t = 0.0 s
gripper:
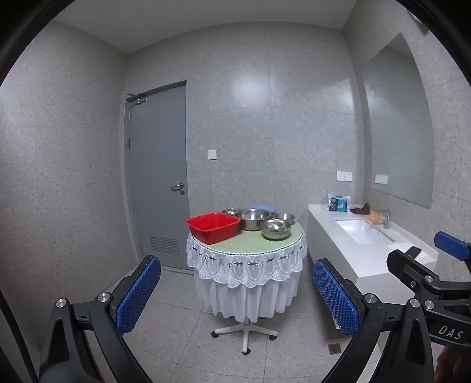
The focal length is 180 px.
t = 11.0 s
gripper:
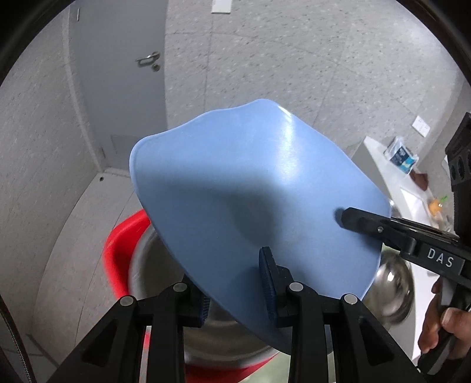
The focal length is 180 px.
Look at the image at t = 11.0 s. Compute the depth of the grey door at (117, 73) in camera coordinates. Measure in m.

Around 0.57 m.

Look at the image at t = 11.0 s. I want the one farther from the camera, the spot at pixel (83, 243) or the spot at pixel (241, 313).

My answer is the spot at pixel (83, 243).

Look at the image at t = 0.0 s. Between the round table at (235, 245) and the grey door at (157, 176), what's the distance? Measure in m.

Close to 1.47 m.

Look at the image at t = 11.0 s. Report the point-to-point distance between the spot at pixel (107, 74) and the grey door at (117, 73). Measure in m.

About 0.08 m.

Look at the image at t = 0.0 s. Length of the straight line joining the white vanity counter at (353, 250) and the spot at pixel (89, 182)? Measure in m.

Just about 2.25 m.

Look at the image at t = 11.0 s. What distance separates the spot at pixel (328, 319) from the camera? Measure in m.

Looks like 0.06 m.

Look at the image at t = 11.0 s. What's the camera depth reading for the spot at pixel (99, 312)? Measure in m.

Roughly 0.84 m.

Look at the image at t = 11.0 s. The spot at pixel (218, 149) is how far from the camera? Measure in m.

0.16 m.

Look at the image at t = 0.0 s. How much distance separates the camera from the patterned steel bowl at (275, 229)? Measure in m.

Roughly 0.82 m.

